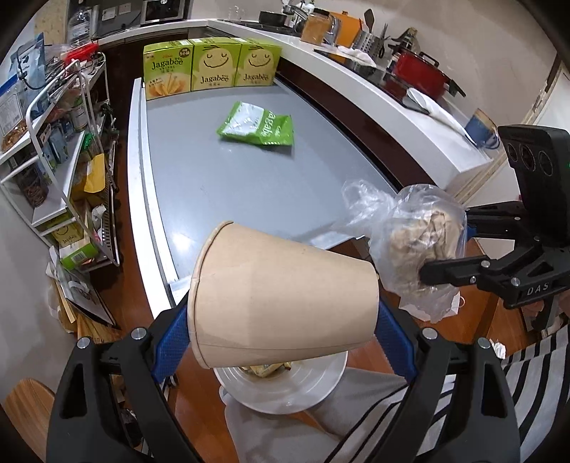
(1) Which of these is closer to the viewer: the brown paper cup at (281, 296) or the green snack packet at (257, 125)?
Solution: the brown paper cup
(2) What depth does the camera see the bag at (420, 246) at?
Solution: about 12.2 cm
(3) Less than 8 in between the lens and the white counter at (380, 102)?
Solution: no
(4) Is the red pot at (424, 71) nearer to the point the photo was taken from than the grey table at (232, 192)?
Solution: no
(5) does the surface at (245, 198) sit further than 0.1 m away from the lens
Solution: yes
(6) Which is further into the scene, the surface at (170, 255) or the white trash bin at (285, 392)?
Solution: the white trash bin at (285, 392)
